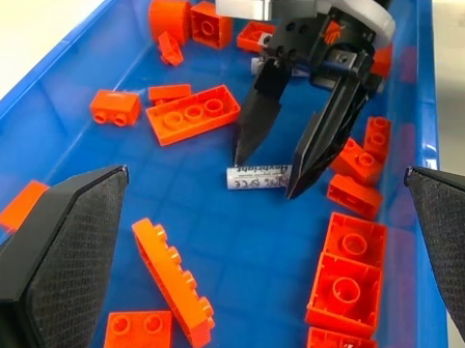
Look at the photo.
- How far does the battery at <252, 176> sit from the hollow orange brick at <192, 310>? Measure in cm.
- 9.3 centimetres
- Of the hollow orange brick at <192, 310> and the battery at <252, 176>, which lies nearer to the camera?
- The hollow orange brick
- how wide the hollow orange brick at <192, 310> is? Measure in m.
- 0.016 metres
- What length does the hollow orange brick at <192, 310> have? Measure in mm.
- 69 millimetres
